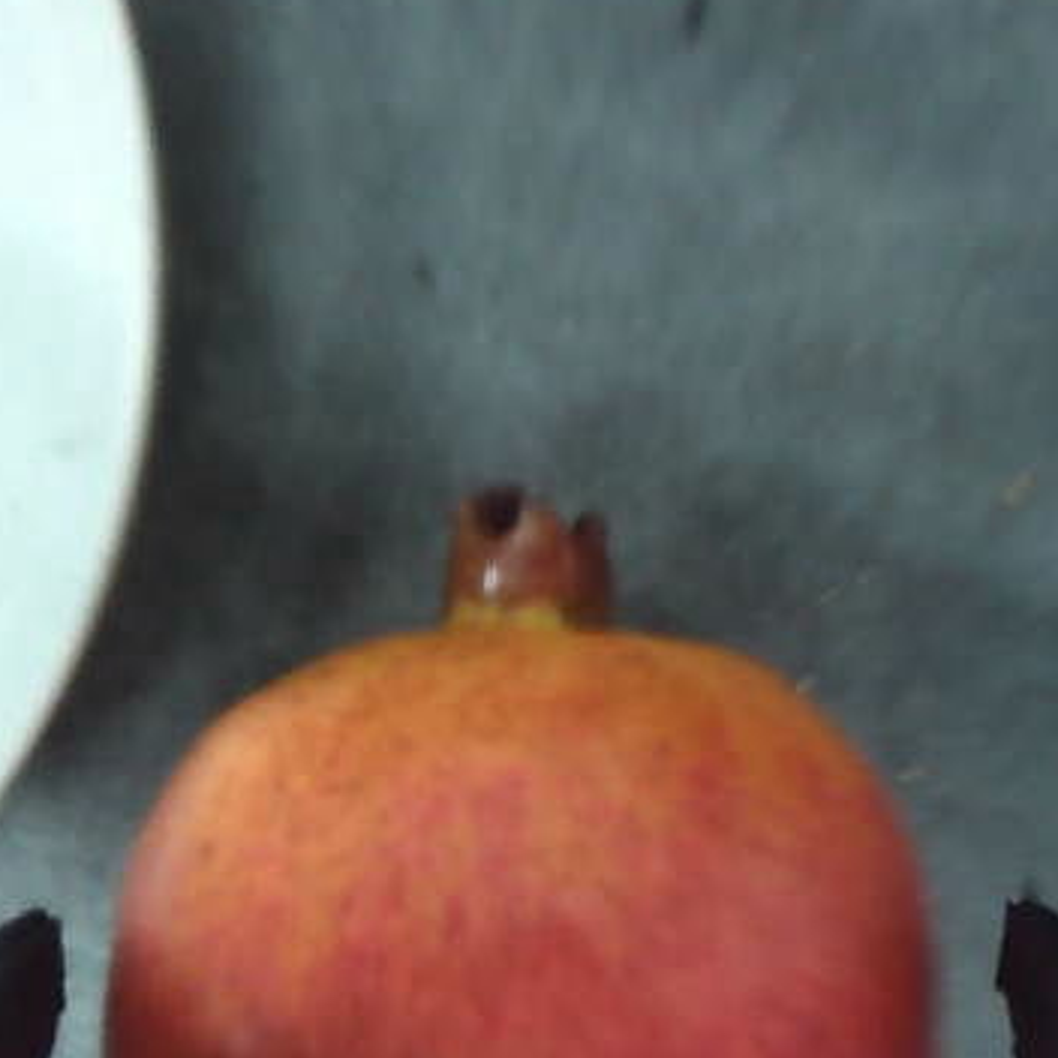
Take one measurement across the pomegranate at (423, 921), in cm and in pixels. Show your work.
Real size: about 6.5 cm
Edges: (118, 921), (924, 921)
Size in the image = 924 - 118 = 806 px
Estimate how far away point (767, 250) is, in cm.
15.8
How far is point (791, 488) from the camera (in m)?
0.16
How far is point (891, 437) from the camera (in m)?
0.16
